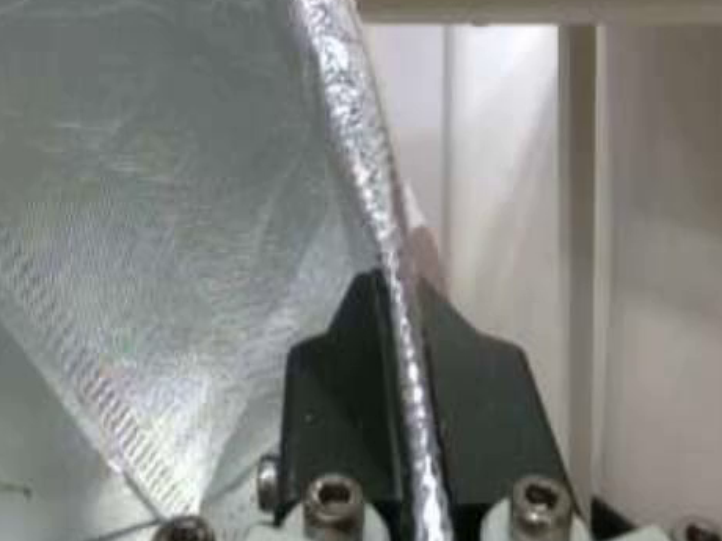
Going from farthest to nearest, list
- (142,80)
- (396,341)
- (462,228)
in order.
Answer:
1. (462,228)
2. (142,80)
3. (396,341)

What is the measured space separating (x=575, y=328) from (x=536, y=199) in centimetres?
25.3

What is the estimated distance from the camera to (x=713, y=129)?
1044 mm

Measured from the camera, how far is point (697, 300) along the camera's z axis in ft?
3.606

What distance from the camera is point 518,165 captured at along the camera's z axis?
1426 mm

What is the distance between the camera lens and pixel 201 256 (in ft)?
0.638

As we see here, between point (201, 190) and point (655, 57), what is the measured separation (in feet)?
3.452

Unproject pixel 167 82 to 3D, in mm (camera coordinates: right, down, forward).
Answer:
(-47, -34, 184)

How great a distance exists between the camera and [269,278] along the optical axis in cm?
19.2

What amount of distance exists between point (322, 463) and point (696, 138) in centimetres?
108.4

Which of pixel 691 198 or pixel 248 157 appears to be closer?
pixel 248 157

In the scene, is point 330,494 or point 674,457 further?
point 674,457

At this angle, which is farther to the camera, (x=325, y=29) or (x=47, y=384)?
(x=47, y=384)

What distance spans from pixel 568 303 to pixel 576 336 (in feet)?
0.137

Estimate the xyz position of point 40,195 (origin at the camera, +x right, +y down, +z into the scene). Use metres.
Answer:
(-0.081, -0.014, 0.189)

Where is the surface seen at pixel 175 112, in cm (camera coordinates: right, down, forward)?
(-4.5, -2.9, 18.6)

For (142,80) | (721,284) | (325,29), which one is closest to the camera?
(325,29)

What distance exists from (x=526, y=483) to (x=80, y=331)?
139 millimetres

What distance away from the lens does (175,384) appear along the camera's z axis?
20.1 centimetres

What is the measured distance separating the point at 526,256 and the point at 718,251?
41.8 centimetres

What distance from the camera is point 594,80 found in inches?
44.40

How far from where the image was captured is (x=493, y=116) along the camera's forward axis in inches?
57.94

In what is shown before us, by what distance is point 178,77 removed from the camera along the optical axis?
18.4 cm
